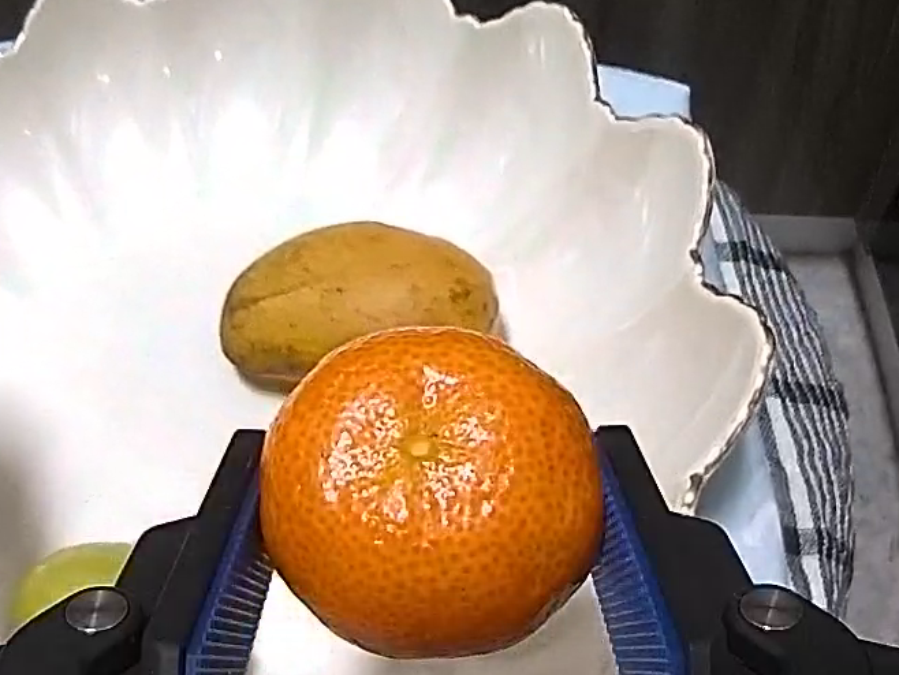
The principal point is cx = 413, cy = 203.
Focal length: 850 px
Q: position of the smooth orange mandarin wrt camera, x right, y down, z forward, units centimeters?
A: 0.0, 2.8, 9.3
